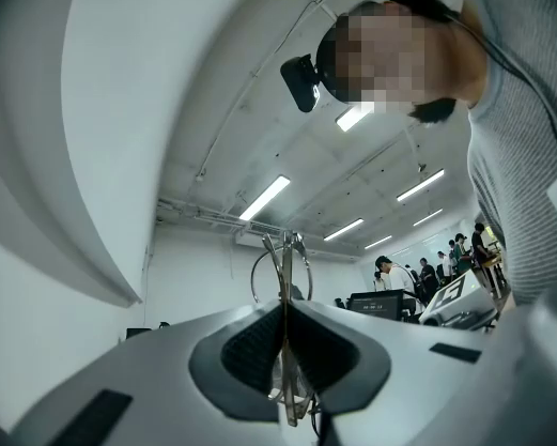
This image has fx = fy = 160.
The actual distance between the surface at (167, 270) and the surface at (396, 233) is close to 7.28 m.
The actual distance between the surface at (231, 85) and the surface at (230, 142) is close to 0.87 m.
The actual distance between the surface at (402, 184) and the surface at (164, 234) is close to 5.97 m.
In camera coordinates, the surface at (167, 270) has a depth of 2.88 m.
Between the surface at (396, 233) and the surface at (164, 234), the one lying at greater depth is the surface at (396, 233).
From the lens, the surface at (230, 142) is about 2.11 m away.
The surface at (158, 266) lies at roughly 2.80 m from the camera.
